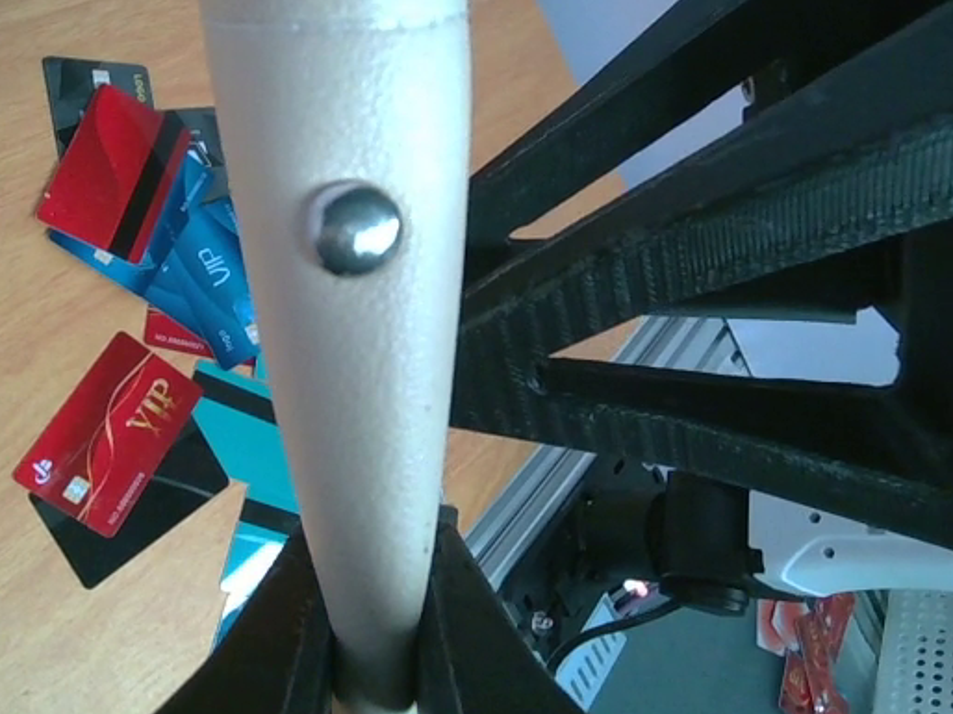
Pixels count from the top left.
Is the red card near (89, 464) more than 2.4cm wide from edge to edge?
Yes.
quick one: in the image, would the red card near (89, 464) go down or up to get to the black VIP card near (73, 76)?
up
